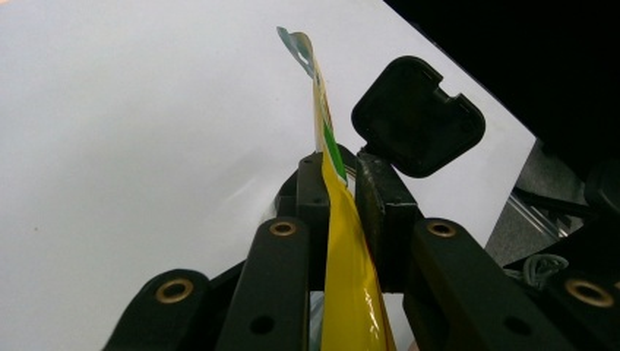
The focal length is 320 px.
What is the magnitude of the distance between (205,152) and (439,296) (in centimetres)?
26.4

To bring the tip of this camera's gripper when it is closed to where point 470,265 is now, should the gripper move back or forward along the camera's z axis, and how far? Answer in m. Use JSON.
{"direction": "back", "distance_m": 0.049}

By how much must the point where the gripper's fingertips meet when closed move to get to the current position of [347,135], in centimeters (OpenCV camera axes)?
(3.1, -4.6, 23.7)

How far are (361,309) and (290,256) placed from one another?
0.071 feet

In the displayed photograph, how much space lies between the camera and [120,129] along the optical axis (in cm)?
27.5

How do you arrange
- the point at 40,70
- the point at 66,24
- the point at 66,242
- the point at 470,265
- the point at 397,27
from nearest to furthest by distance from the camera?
the point at 470,265 → the point at 66,242 → the point at 40,70 → the point at 66,24 → the point at 397,27

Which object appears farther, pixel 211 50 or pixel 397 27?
pixel 397 27

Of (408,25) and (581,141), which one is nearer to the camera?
(408,25)

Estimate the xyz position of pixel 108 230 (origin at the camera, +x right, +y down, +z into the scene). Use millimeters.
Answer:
(-156, 42, 244)

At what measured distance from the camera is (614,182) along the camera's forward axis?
13.77 inches

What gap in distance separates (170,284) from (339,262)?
4.0 cm

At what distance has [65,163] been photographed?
0.827 ft

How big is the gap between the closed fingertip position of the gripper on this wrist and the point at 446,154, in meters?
0.12

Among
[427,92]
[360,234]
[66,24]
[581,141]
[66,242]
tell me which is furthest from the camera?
[581,141]

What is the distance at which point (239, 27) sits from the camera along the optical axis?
0.36 meters

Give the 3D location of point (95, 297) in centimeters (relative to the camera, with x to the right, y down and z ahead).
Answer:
(-15.4, 8.8, 22.6)

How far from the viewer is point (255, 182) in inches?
11.67

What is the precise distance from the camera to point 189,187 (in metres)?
0.28

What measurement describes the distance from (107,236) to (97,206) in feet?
0.08

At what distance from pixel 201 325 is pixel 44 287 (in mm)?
237

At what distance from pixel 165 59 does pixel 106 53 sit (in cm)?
5.2

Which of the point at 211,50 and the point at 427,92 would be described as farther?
the point at 211,50

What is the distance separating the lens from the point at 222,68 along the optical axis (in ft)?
1.09

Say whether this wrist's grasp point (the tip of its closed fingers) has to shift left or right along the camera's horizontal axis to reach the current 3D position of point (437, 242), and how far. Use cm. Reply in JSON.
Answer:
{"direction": "right", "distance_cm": 1.8}

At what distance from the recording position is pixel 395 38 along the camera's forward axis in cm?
43.2

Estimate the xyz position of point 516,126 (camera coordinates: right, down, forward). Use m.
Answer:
(0.288, -0.069, 0.439)

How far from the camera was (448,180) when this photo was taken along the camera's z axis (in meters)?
0.37
